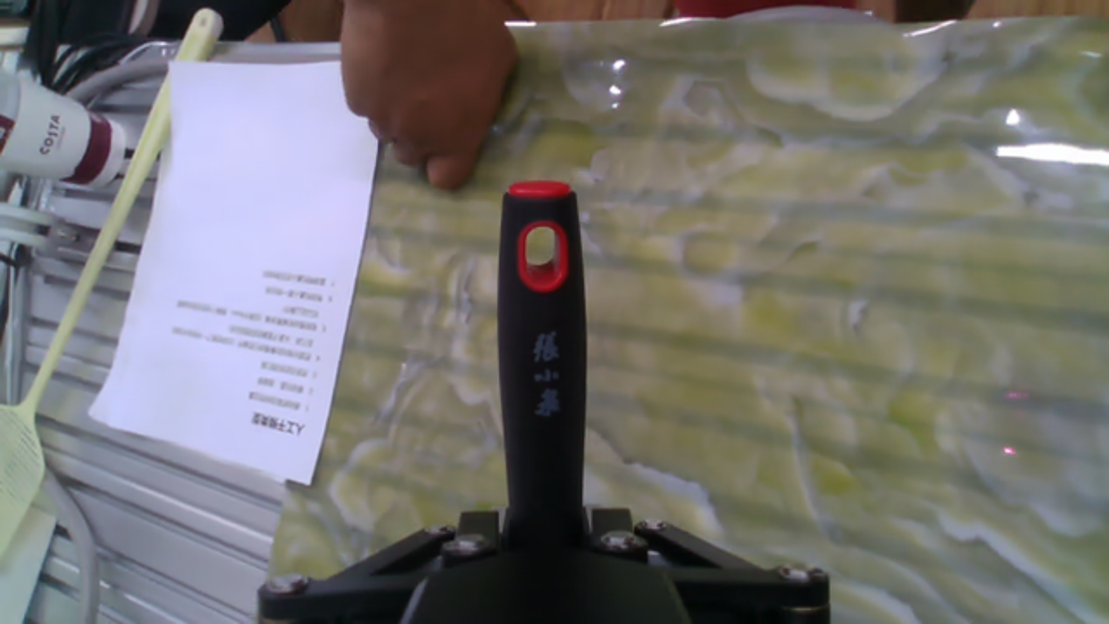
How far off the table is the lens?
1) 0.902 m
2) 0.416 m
2)
